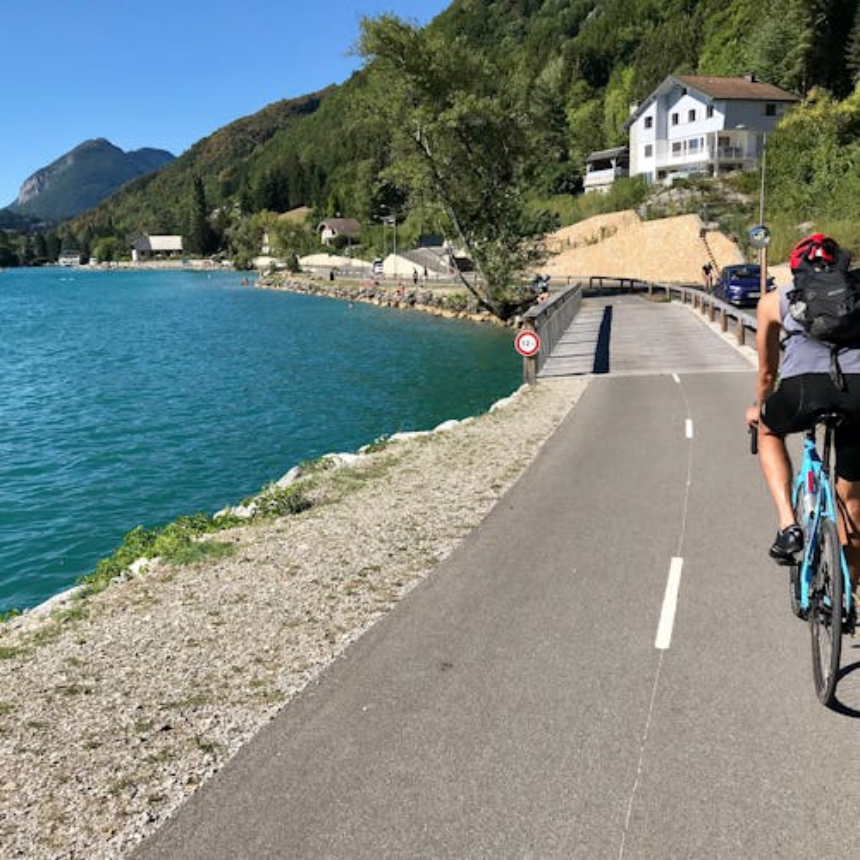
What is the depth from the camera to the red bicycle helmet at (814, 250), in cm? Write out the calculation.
Edge pixels: (789, 257), (839, 247)
Actual size parallel to the image plane ≈ 30.2 cm
Size in pixels = √((839 − 789)² + (257 − 247)²) = 51 px
Focal length ≈ 810 px
Depth = focal length × actual size ÷ size in pixels = 810 × 30.2 ÷ 51 = 479.6 cm
